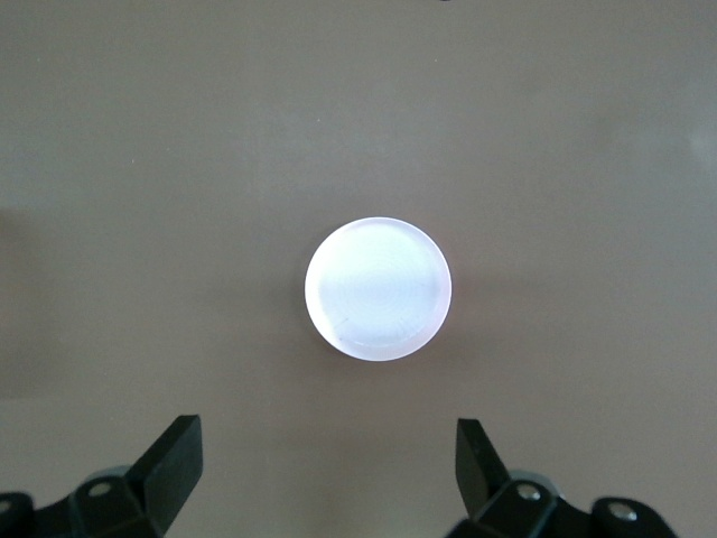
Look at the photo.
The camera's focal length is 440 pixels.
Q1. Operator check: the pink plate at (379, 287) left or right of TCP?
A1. From what I can see, right.

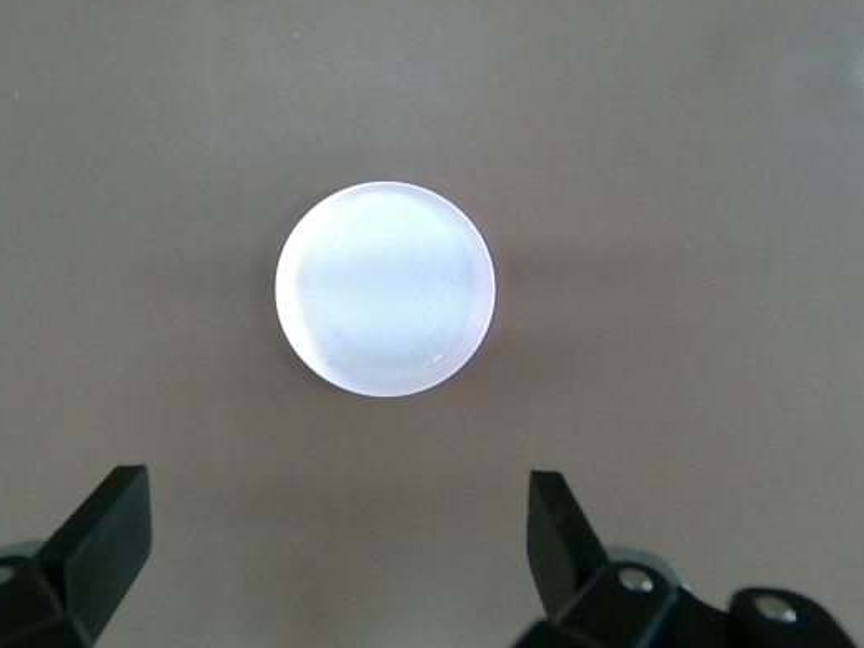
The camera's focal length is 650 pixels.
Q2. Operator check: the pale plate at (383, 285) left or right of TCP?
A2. From what I can see, right.

